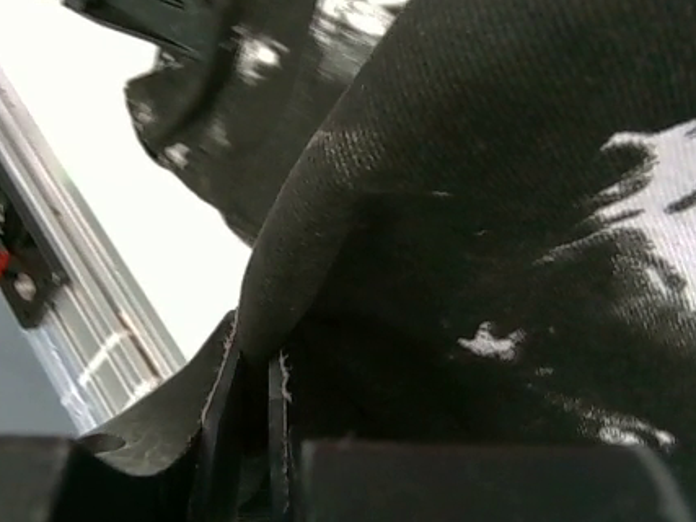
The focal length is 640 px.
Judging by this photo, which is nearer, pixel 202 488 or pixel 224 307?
pixel 202 488

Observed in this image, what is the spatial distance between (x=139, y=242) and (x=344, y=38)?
0.203m

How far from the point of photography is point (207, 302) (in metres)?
0.387

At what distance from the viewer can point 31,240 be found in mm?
471

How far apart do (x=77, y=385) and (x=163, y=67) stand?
258 millimetres

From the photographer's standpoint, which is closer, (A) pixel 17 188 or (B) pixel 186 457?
(B) pixel 186 457

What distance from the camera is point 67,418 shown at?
0.479 m

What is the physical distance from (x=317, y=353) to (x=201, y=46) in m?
0.247

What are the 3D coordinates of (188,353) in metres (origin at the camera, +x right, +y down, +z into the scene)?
(-0.103, 0.059, 0.402)

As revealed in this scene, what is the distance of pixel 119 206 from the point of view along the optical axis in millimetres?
420

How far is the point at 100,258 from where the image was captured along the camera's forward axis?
44.0 cm

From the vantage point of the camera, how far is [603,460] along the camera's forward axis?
0.116ft

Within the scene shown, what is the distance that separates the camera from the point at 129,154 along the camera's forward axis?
1.342 feet

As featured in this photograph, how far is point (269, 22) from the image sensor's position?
1.010 feet

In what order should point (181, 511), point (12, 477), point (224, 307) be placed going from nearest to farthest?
point (12, 477) → point (181, 511) → point (224, 307)

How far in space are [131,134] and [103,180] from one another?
1.71 inches

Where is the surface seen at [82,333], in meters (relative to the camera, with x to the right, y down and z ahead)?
(-0.198, 0.054, 0.459)
